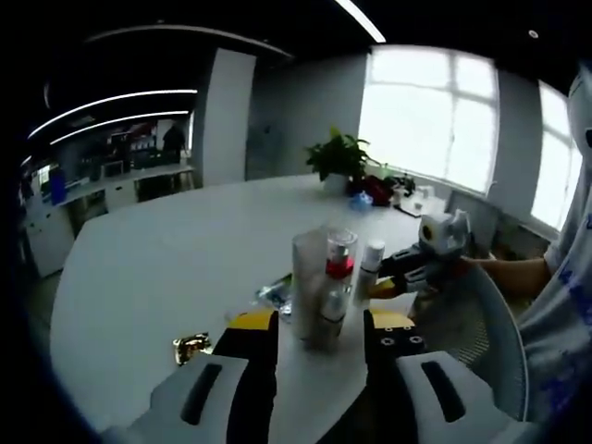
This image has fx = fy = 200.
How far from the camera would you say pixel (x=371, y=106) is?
around 2.015 m
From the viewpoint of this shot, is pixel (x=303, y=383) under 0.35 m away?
yes
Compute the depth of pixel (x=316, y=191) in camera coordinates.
around 1.130 m
